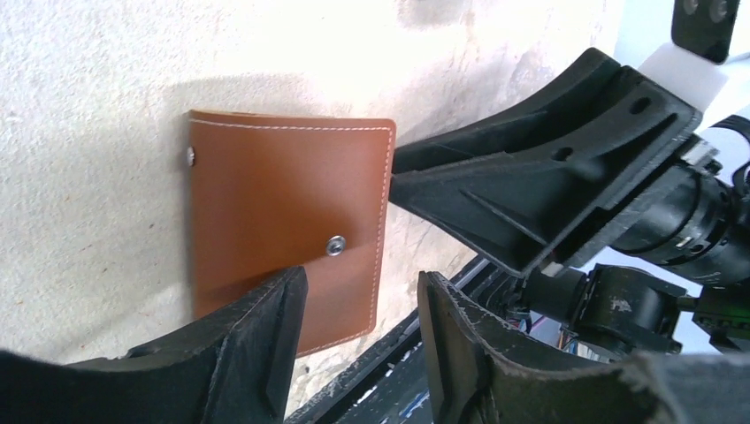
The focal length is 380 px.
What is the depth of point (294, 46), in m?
0.16
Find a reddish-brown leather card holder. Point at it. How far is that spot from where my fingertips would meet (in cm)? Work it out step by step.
Where the fingertips would meet: pixel (360, 277), depth ~ 14.8 cm
Reddish-brown leather card holder: pixel (290, 174), depth ~ 13.9 cm
Forward = object depth - fingertip depth = 13.9 - 14.8 = -0.9 cm
Right of the fingertips ~ -2.5 cm
Down from the fingertips ~ -3.9 cm
Straight-line distance = sqrt(forward**2 + right**2 + down**2) = sqrt((-0.9)**2 + (-2.5)**2 + (-3.9)**2) = 4.7 cm
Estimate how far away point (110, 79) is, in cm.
11.3
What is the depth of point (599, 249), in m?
0.18
